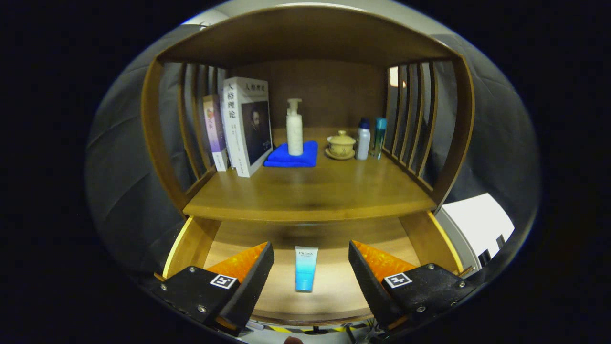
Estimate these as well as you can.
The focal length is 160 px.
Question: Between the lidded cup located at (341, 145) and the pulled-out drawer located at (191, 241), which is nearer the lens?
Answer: pulled-out drawer

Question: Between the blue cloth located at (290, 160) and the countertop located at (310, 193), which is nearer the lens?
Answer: countertop

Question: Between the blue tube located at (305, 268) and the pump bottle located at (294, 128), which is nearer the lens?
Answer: blue tube

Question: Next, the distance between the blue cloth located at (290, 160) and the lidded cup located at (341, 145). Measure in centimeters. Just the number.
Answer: 14.1

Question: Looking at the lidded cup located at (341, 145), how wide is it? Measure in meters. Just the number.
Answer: 0.071

